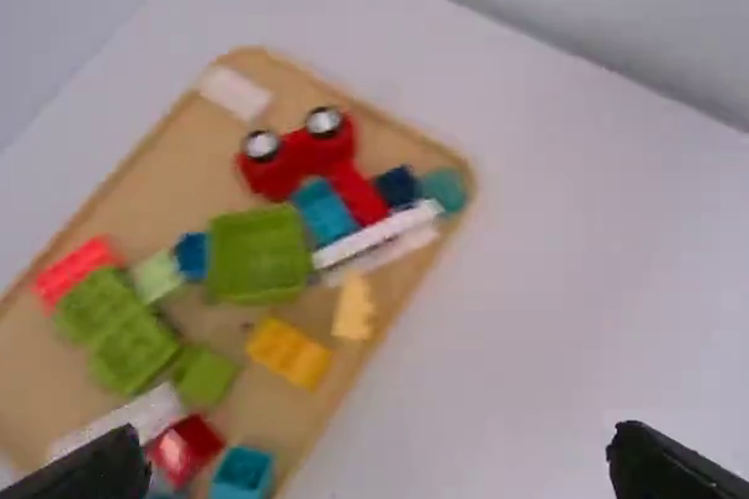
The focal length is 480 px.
What's the approach-axis offset to the tan block tray at <169, 185> from the fingertips in cm? Round it.
About 33 centimeters along the axis.

State the lateral offset of the tan block tray at <169, 185> with respect to the gripper tips. Use cm. Round it.
I'd say 18 centimeters to the left.

